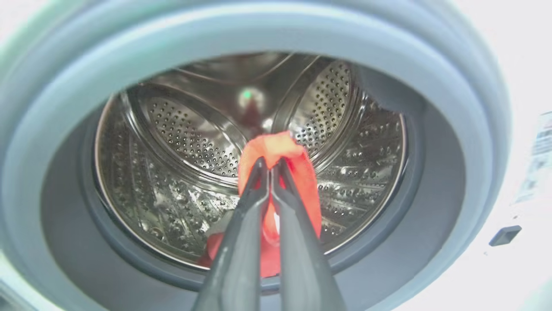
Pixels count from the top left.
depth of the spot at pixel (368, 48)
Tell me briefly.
Depth: 8.4 centimeters.
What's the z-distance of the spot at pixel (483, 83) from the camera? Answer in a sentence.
It's about 9.6 centimeters away.
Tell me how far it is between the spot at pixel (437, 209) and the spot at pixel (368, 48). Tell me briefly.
Straight line: 17.8 centimeters.
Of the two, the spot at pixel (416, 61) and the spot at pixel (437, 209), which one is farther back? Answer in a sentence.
That would be the spot at pixel (437, 209).
